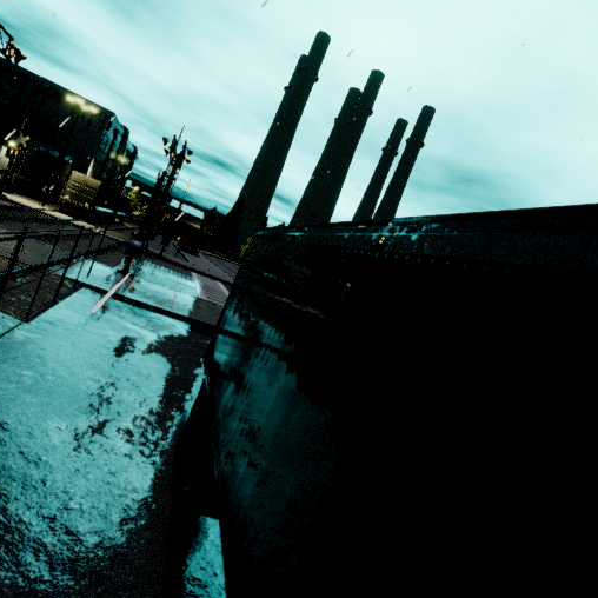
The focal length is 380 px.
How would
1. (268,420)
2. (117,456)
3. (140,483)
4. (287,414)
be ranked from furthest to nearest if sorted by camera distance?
1. (117,456)
2. (140,483)
3. (268,420)
4. (287,414)

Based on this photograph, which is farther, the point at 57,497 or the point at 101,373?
the point at 101,373

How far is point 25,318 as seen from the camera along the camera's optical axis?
800 cm

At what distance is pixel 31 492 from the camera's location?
4.30 metres

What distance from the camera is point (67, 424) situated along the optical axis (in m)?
5.74

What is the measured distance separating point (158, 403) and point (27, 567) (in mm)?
4160

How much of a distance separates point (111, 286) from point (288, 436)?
13250 mm

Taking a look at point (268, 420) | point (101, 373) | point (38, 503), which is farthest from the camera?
point (101, 373)

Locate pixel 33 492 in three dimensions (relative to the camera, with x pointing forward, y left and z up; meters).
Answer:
(4.32, 2.98, -2.18)

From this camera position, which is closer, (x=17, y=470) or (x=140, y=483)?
(x=17, y=470)

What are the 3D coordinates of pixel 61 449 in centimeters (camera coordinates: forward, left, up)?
(521, 323, -204)

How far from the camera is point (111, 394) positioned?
7.26 meters

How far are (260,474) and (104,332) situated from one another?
26.9 ft

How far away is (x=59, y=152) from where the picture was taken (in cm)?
5125

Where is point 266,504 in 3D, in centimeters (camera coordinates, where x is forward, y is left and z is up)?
(266, 22, -143)

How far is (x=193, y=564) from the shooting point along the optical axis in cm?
432

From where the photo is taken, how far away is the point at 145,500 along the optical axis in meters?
4.96

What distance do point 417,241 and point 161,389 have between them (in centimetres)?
767

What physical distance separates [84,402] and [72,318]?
3784 millimetres

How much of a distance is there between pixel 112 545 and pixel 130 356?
19.5 feet

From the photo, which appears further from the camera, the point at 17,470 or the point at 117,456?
the point at 117,456

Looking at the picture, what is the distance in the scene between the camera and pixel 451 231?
6.28 ft

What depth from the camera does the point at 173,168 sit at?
3297 centimetres
